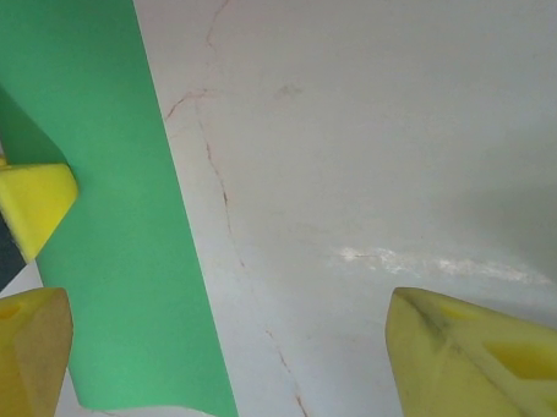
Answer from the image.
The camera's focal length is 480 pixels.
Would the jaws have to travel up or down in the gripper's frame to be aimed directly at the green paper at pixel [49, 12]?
up
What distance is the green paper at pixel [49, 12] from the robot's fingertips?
15.3 cm
